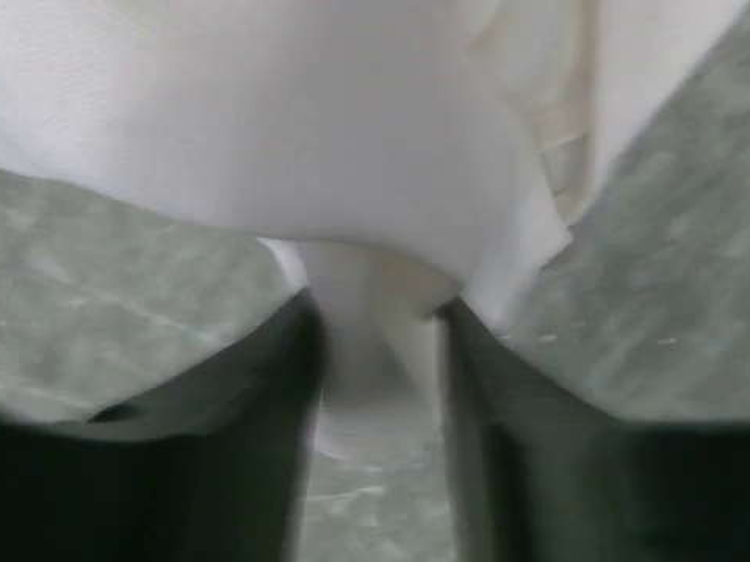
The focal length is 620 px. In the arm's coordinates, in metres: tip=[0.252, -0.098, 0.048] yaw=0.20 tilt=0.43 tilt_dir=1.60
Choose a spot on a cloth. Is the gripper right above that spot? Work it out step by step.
Cloth: pixel (398, 54)
Where the gripper would land: (380, 302)
Gap right in the image ≈ 0.005 m
Gap up in the image ≈ 0.058 m
Image right, in the arm's axes = (cos(yaw), sin(yaw)) = (cos(0.20), sin(0.20)) = (0.980, 0.199)
Image up, in the arm's axes = (-sin(yaw), cos(yaw)) = (-0.199, 0.980)
Move = gap right * image right + gap up * image up = 0.005 * (0.980, 0.199) + 0.058 * (-0.199, 0.980) = (-0.007, 0.058) m
Goal = tip + move = (0.252, -0.098) + (-0.007, 0.058) = (0.245, -0.040) m
Length of the move = sqrt((-0.007)^2 + 0.058^2) = 0.058 m
Lined up (within 0.02 m)? 0.058 >= 0.02, so no
